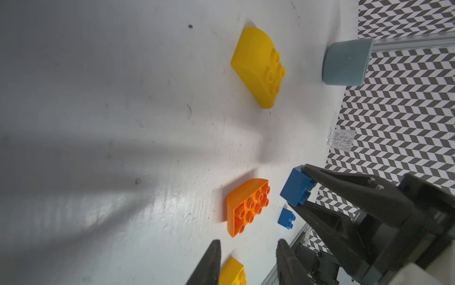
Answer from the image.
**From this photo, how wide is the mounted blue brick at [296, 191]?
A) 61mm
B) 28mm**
B) 28mm

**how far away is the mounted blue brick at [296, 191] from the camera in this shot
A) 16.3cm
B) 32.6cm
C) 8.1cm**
A) 16.3cm

